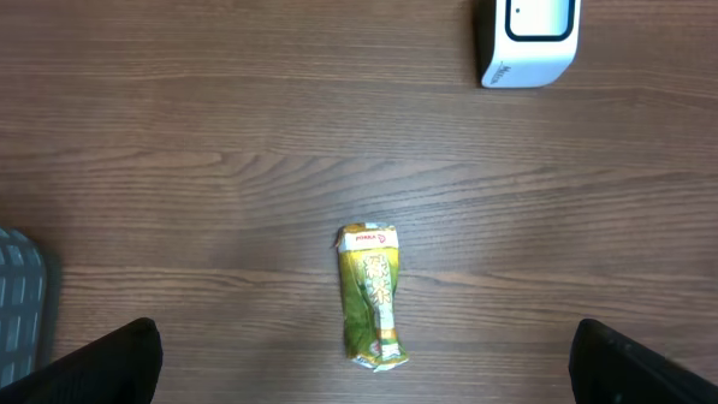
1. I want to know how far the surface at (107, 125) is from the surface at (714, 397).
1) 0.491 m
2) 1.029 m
1)
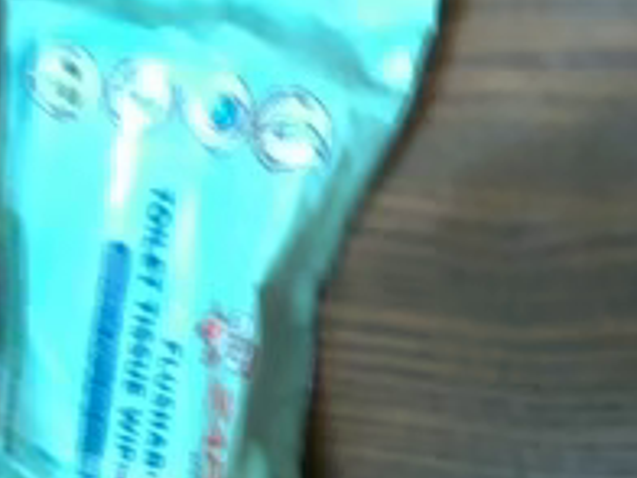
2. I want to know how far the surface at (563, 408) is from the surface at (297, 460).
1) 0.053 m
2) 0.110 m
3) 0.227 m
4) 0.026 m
1)
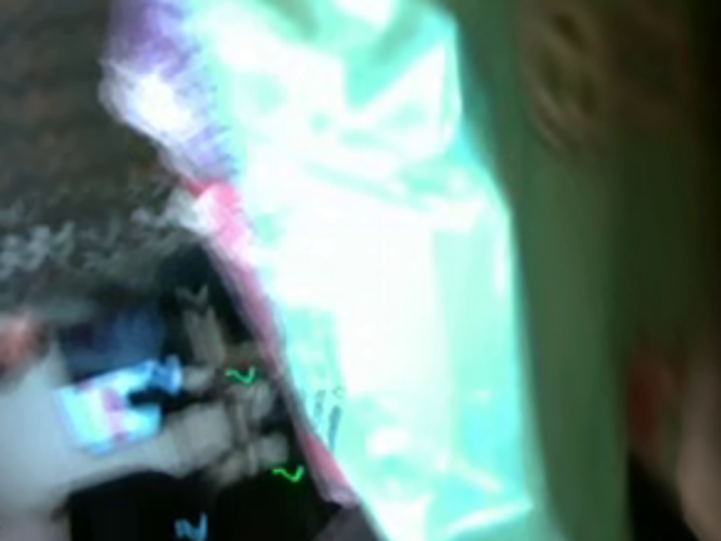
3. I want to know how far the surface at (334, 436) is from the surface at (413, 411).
0.009 m.
